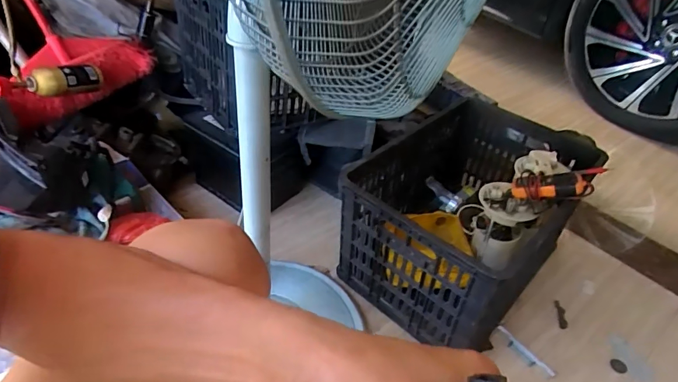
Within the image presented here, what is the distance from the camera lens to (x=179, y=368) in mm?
236

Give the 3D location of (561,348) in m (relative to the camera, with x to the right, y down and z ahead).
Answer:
(0.423, 0.300, 0.812)

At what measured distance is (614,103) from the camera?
142.3cm

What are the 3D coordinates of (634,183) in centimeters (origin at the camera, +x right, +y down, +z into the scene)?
(83.0, -2.2, 119.9)

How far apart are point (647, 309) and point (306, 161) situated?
2.667 ft

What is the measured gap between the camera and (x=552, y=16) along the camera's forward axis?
1.556 m

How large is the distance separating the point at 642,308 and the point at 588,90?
916 mm

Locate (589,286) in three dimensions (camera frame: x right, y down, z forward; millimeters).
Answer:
(545, 208, 930)

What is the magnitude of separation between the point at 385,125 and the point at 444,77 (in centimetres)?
47.3

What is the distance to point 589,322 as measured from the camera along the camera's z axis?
0.861m

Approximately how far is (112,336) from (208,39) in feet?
2.239

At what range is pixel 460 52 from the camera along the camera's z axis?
6.090ft

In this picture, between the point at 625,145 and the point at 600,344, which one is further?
the point at 625,145

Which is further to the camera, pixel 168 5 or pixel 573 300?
pixel 168 5

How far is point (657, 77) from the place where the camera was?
4.441 feet

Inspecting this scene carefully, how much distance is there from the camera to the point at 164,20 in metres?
1.118

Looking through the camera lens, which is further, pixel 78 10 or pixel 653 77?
pixel 653 77

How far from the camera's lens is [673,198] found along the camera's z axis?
118.7 centimetres

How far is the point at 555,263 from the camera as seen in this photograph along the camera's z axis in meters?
0.967

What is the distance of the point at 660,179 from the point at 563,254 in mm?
513

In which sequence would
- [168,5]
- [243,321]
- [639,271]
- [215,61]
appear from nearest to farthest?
[243,321], [215,61], [639,271], [168,5]

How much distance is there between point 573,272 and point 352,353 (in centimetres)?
92.5

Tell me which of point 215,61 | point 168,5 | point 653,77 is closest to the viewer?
point 215,61
